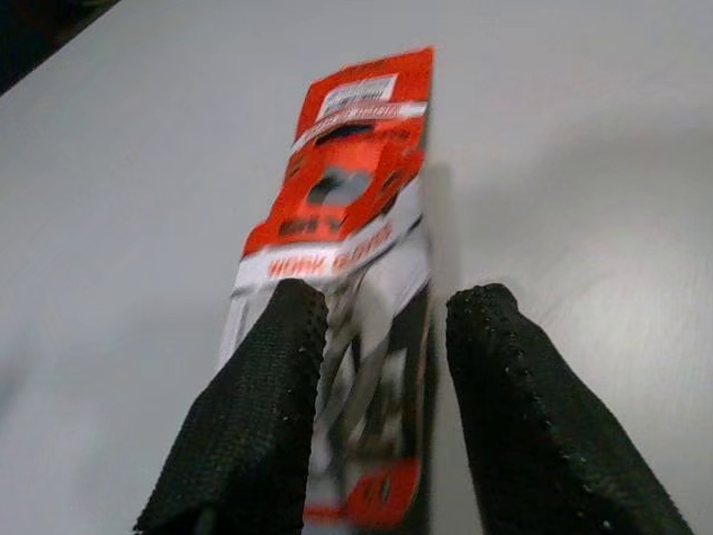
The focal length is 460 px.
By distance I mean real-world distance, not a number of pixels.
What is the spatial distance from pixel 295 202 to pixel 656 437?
0.367 feet

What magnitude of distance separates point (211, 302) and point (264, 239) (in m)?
0.025

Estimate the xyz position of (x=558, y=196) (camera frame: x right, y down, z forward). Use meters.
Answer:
(0.050, -0.018, 0.113)

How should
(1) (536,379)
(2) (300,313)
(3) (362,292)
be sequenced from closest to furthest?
1. (1) (536,379)
2. (2) (300,313)
3. (3) (362,292)

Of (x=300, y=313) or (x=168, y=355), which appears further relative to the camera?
(x=168, y=355)

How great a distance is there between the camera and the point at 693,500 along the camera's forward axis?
0.231ft

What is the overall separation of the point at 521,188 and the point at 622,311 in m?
0.041

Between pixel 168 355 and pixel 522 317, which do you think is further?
pixel 168 355

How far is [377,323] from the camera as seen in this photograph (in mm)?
112

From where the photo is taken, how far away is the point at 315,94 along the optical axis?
0.561 ft

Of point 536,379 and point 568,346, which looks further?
point 568,346

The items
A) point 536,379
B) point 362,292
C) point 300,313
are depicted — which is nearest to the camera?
point 536,379

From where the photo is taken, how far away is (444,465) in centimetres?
8.7

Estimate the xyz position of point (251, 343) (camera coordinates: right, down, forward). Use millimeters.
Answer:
(-18, 13, 77)

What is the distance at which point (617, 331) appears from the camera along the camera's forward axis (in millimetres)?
89

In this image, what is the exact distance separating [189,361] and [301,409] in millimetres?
67

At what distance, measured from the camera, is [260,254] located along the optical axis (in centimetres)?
14.0

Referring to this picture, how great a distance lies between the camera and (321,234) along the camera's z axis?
13.4 centimetres

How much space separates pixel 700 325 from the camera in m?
0.086

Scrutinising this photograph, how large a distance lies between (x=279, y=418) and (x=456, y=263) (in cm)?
6.4

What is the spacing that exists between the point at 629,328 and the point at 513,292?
23 millimetres

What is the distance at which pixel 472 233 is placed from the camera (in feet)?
0.378

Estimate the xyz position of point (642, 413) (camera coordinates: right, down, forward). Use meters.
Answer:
(0.050, 0.025, 0.079)
